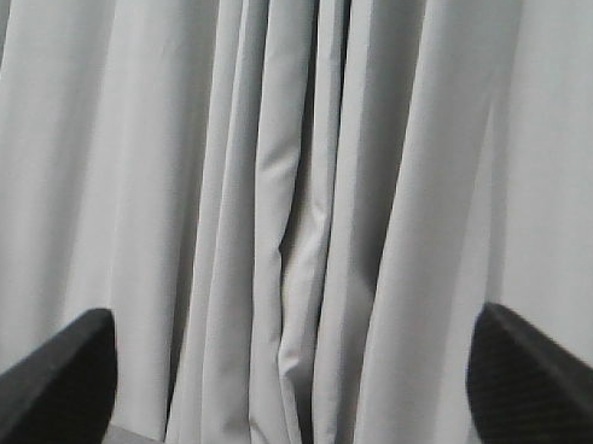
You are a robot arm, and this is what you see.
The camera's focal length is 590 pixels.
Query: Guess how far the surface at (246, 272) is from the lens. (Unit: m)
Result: ~0.683 m
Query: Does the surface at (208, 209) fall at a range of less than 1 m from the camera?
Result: yes
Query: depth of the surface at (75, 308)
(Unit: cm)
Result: ~81.5 cm
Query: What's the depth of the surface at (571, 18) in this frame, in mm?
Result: ~563 mm
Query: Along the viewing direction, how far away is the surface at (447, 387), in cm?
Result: ~61.9 cm
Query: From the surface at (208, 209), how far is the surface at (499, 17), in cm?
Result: ~37.8 cm
